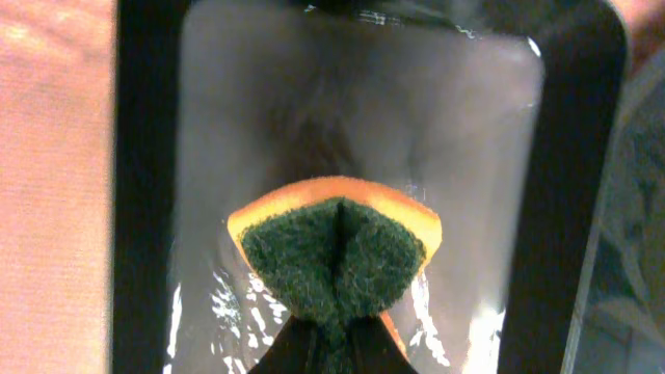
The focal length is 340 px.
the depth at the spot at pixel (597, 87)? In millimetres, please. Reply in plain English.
Depth: 141 mm.
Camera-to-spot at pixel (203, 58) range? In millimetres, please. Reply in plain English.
The spot at pixel (203, 58) sits about 151 mm away.
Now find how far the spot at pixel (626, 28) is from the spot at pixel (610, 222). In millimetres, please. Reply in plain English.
They're about 102 mm apart.
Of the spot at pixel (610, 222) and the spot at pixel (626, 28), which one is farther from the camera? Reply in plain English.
I'd go with the spot at pixel (610, 222).
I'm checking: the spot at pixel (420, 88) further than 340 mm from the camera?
No.
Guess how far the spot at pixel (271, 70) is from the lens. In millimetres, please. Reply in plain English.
About 154 mm from the camera.
